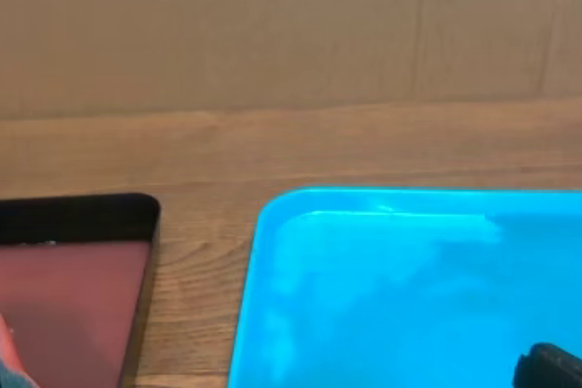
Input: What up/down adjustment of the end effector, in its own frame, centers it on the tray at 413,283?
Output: down 14.2 centimeters
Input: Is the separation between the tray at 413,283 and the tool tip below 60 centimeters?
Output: yes
